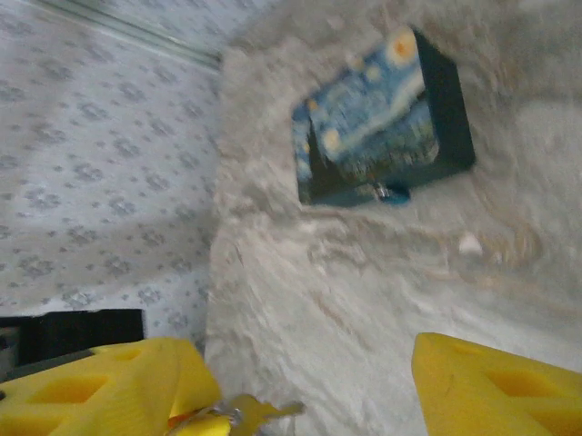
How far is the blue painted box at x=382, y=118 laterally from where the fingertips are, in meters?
Should be 0.083 meters right.

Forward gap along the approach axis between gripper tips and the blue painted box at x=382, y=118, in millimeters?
267 millimeters in the pointing direction.

